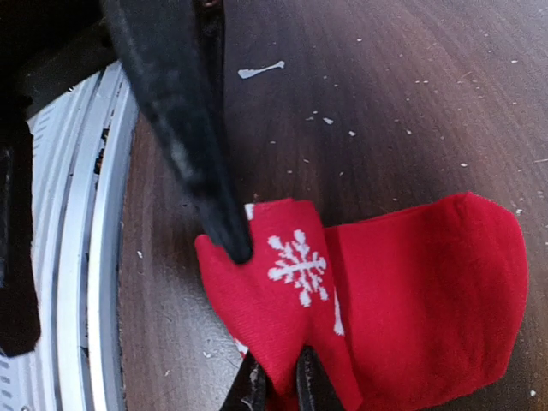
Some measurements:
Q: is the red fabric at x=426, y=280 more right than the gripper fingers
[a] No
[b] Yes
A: b
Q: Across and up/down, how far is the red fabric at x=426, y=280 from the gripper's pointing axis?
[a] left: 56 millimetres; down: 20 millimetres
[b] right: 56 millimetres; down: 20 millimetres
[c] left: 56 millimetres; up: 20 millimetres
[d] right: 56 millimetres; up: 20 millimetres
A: d
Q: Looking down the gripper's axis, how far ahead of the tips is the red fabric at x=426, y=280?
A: 17 millimetres.
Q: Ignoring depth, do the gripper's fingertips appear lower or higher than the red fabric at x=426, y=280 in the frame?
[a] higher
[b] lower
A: b
